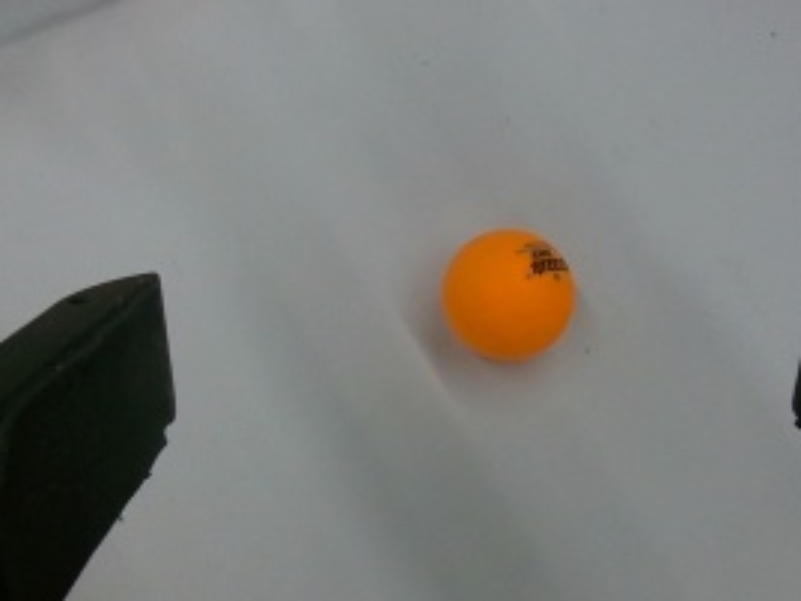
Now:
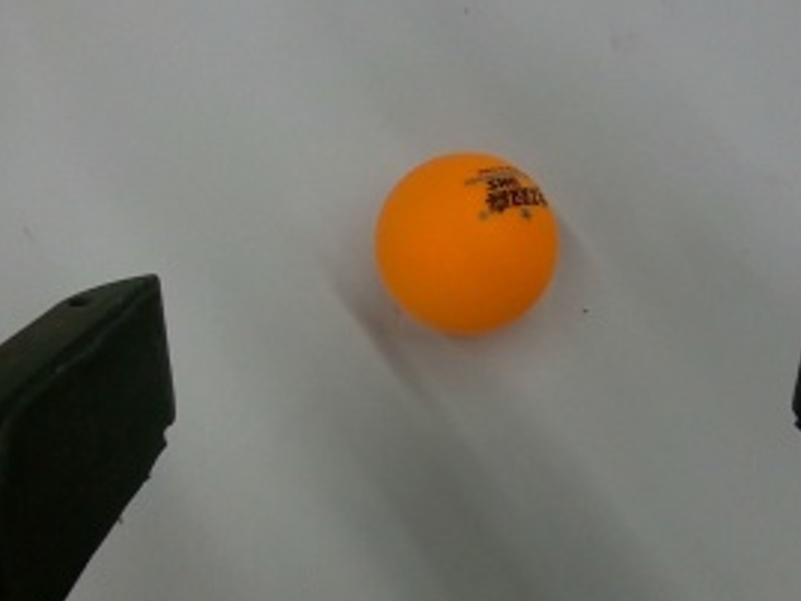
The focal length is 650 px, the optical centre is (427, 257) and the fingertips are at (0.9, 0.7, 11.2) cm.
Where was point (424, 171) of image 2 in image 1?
[484, 239]
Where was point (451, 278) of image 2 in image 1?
[502, 318]
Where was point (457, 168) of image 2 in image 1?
[509, 240]
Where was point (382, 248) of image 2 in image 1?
[449, 293]
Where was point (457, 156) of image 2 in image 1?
[507, 231]
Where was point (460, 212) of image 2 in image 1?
[512, 272]
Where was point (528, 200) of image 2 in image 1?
[558, 267]
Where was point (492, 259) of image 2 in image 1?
[531, 307]
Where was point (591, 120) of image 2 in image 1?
[599, 209]
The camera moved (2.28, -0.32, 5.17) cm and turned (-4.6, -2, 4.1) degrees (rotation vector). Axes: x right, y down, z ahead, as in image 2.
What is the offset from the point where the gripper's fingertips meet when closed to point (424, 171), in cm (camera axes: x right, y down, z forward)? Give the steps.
Match in image 1: (484, 239)
Lens distortion: small
Without the rotation = (484, 239) rotated by (4.6, 2, -4.1) degrees = (504, 182)
Disparity in x = 504 - 424 = 80 px
Pixels from centre = 504 - 427 = 77 px
Depth = (focal length × move right - pixels from centre × move ahead) / disparity = (650 × 2.28 - 77 × 5.17) / 80 = (1482 - 398.09) / 80 = 1083.91 / 80 = 13.5 cm
Right of the camera = (x - centre x) × depth / focal length = (424 - 427) × 13.5 / 650 = -0.1 cm
Down from the camera = (y - centre y) × depth / focal length = (171 - 257) × 13.5 / 650 = -1.8 cm
Offset = (right, down, depth) - fingertips = (-0.1, -1.8, 13.5) - (0.9, 0.7, 11.2) = (-1.0, -2.5, 2.3) cm
Is that point where the fingertips would close? no
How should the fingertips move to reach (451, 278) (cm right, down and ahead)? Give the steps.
Match in image 1: (502, 318)
Lens distortion: small
Without the rotation = (502, 318) rotated by (4.6, 2, -4.1) degrees = (527, 260)
Disparity in x = 527 - 451 = 76 px
Pixels from centre = 527 - 427 = 100 px
Depth = (focal length × move right - pixels from centre × move ahead) / disparity = (650 × 2.28 - 100 × 5.17) / 76 = (1482 - 517) / 76 = 965 / 76 = 12.7 cm
Right of the camera = (x - centre x) × depth / focal length = (451 - 427) × 12.7 / 650 = 0.5 cm
Down from the camera = (y - centre y) × depth / focal length = (278 - 257) × 12.7 / 650 = 0.4 cm
Offset = (right, down, depth) - fingertips = (0.5, 0.4, 12.7) - (0.9, 0.7, 11.2) = (-0.4, -0.3, 1.5) cm
Is that point where the fingertips would close? maybe
